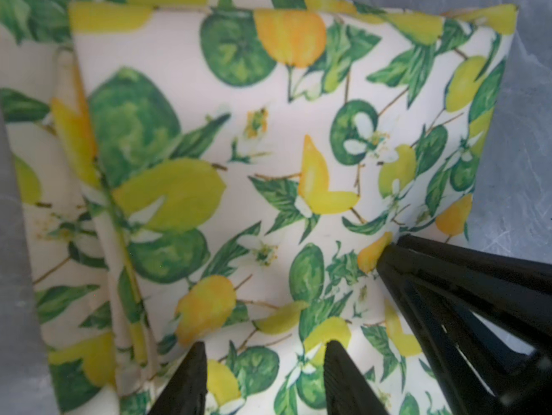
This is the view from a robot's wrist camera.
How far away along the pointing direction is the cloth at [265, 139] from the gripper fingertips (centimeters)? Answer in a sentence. Only counting the approach direction, the cloth at [265, 139] is forward of the fingertip plane by 1.8 centimeters.
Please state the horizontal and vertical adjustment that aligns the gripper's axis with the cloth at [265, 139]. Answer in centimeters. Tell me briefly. Go 0.1 centimeters to the left and 6.5 centimeters up.
